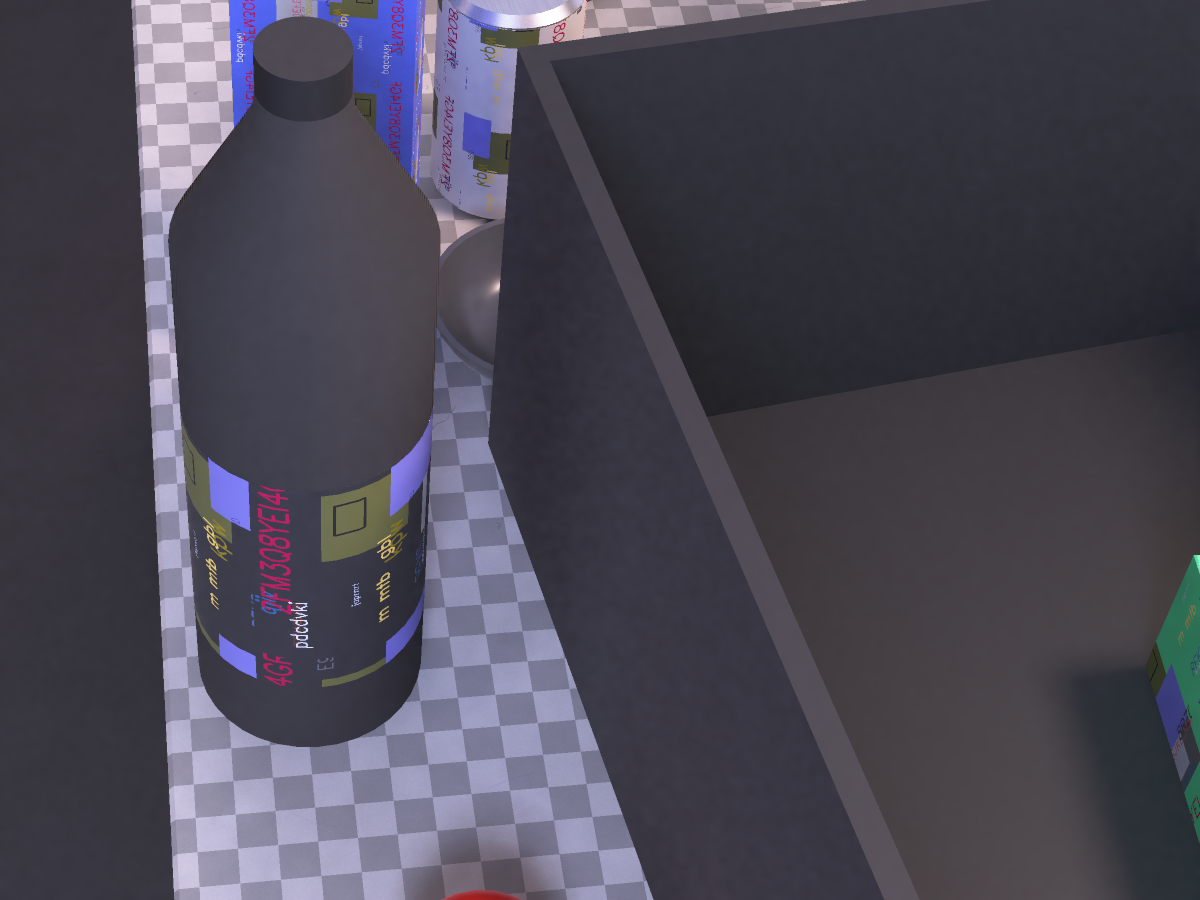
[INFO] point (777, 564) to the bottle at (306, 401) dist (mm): 289
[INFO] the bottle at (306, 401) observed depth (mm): 779
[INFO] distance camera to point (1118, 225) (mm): 1041
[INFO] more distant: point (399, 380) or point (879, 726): point (879, 726)
